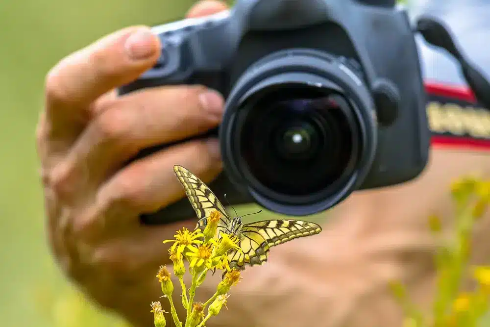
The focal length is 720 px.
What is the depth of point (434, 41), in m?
0.53
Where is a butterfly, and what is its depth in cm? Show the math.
Position in the image: (245, 232)
Endpoints: (173, 170), (314, 234)
Size in pixels = √((314 - 173)² + (234 - 170)²) = 155 px
True size ≈ 5.6 cm
Distance from the camera = focal length × true size / size in pixels = 720 × 5.6 / 155 = 26.0 cm
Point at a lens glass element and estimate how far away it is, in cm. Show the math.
Position in the image: (297, 139)
Endpoints: (242, 158), (354, 119)
Size in pixels = √((354 - 242)² + (158 - 119)²) = 119 px
True size ≈ 6.2 cm
Distance from the camera = focal length × true size / size in pixels = 720 × 6.2 / 119 = 37.5 cm
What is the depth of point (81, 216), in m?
0.48
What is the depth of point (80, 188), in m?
0.48
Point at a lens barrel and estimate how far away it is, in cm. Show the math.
Position in the image: (298, 132)
Endpoints: (287, 214), (309, 51)
Size in pixels = √((309 - 287)² + (214 - 51)²) = 164 px
True size ≈ 8.7 cm
Distance from the camera = focal length × true size / size in pixels = 720 × 8.7 / 164 = 38.2 cm
